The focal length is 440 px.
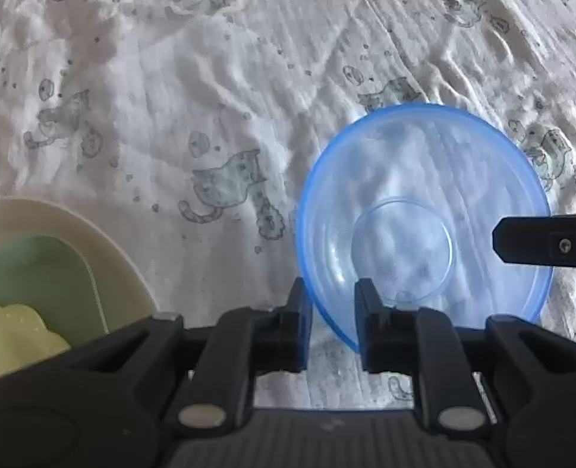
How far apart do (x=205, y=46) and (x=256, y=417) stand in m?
0.234

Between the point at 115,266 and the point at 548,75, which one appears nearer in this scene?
the point at 115,266

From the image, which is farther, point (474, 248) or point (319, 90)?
point (319, 90)

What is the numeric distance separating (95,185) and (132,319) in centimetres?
7.9

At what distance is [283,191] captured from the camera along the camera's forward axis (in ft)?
0.719

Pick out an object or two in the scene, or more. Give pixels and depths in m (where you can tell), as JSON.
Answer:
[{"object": "clear blue bowl", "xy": [421, 216]}, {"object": "cream plate", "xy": [10, 222], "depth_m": 0.189}, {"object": "green square plate", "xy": [10, 276], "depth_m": 0.185}]

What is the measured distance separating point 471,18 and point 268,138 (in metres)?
0.183

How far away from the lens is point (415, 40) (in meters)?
0.262

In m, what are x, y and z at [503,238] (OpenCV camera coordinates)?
(0.082, 0.003, 0.156)

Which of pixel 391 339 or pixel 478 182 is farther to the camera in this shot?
pixel 478 182

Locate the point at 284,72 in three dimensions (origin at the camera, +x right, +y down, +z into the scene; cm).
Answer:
(-0.3, -9.3, 24.4)

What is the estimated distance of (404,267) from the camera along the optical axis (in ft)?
0.613

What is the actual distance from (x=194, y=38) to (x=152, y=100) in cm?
5.1

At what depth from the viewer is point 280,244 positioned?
0.210 meters

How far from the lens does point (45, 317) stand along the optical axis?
0.182 metres

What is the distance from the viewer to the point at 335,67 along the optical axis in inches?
9.79

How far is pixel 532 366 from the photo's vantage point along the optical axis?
0.230 ft

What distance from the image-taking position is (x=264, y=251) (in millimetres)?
207
